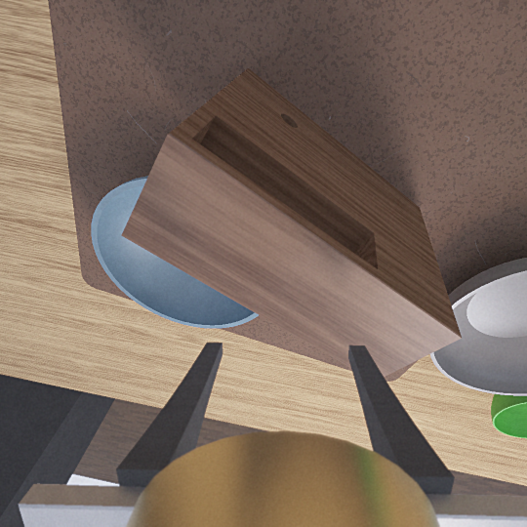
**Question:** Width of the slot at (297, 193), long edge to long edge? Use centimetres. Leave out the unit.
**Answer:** 3.2

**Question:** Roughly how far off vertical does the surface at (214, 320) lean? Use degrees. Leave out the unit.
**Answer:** 15

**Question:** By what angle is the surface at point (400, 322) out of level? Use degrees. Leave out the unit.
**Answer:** 0

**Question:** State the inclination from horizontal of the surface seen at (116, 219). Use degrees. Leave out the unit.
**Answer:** 55

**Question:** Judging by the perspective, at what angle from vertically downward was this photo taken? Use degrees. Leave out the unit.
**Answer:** 41

